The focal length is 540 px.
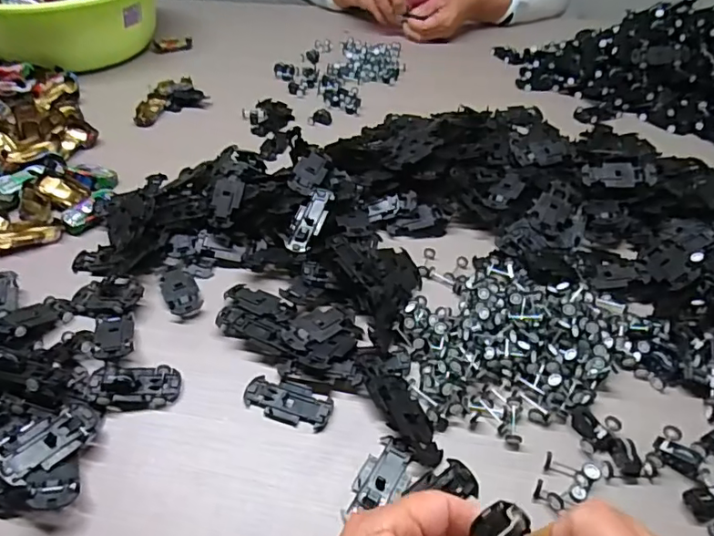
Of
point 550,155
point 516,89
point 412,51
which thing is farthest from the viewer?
point 412,51

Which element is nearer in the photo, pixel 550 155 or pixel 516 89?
pixel 550 155

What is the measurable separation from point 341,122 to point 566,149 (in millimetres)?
281

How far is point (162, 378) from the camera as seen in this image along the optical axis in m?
0.393

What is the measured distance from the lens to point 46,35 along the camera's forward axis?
729 mm

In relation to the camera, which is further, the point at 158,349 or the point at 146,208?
the point at 146,208

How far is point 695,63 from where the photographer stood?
2.355ft

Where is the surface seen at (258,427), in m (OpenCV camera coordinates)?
(-0.070, 0.112, 0.373)

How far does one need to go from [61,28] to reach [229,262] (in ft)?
1.663

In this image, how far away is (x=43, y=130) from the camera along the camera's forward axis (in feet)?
2.067

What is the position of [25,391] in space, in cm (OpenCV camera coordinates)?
(-22.7, 8.5, 35.4)

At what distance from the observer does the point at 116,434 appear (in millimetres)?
366

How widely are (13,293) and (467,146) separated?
461 millimetres

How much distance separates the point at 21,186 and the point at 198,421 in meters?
0.360

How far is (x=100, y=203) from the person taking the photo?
538mm

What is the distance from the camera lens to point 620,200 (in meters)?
0.542

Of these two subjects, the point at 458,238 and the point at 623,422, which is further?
the point at 458,238

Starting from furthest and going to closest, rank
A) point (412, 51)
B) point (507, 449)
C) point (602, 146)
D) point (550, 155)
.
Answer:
point (412, 51)
point (602, 146)
point (550, 155)
point (507, 449)

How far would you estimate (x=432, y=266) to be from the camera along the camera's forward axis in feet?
1.619

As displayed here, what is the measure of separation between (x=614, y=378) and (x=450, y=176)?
0.242 meters

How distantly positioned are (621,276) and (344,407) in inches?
10.77

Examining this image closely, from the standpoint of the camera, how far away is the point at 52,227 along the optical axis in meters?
0.523

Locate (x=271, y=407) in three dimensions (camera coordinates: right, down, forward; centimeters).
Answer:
(-6.2, 10.1, 38.5)
